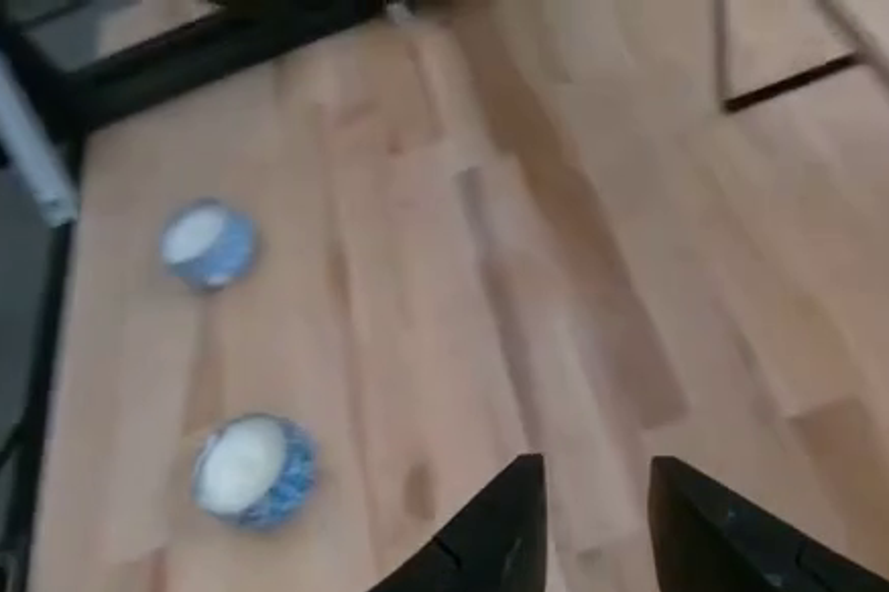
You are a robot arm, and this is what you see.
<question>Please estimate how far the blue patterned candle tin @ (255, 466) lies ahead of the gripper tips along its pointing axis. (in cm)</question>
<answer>21.5</answer>
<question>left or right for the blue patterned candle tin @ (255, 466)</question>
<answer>left</answer>
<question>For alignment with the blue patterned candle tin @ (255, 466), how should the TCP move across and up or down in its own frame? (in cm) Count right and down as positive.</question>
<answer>[-16.7, 11.8]</answer>
